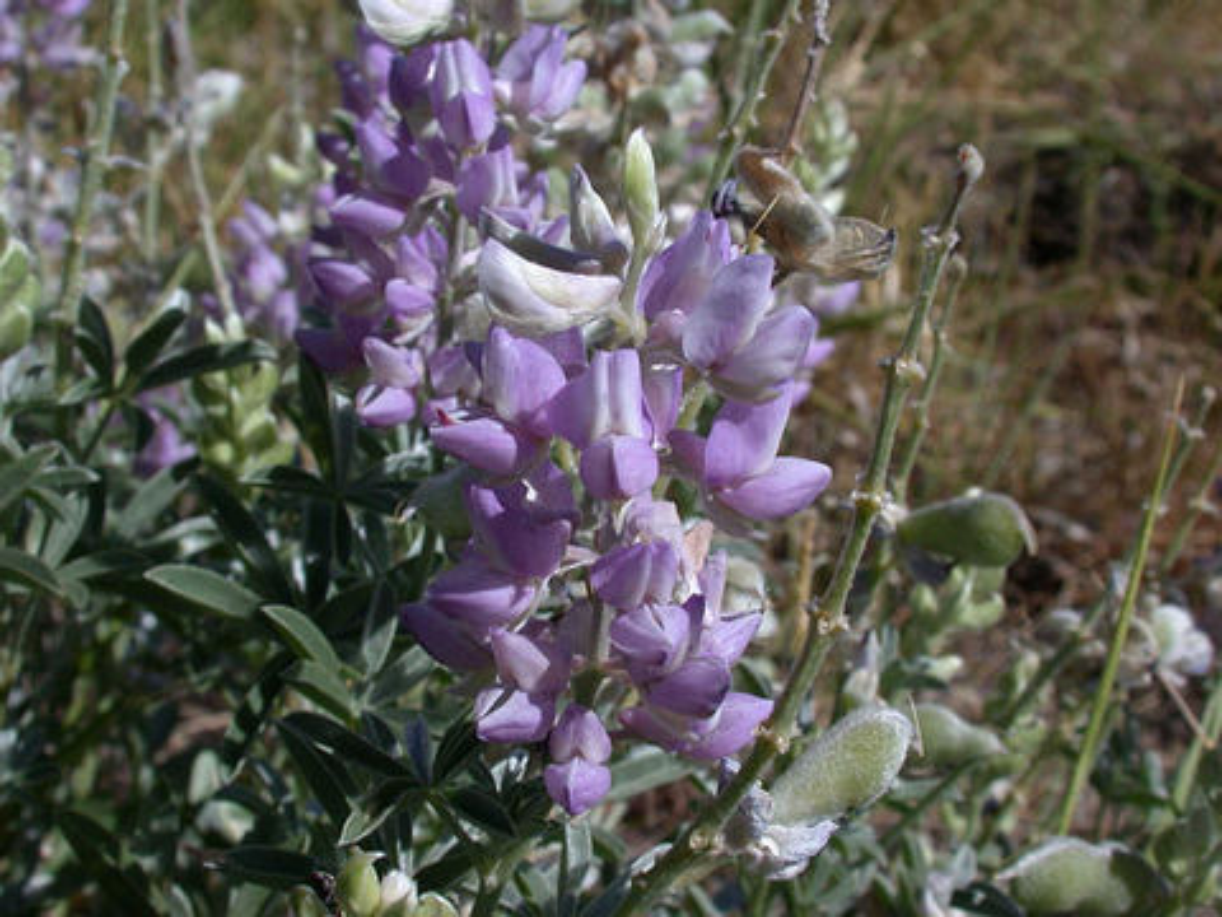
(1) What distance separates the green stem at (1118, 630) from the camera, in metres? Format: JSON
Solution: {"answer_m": 0.330}
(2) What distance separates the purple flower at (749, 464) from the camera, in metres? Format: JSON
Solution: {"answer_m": 0.245}
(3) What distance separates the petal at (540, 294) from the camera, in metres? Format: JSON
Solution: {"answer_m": 0.236}
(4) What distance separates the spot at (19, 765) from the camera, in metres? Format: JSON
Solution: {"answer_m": 0.353}
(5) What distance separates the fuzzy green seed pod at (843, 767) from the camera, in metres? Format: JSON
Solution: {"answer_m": 0.254}
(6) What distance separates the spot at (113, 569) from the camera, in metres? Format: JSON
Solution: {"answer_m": 0.328}
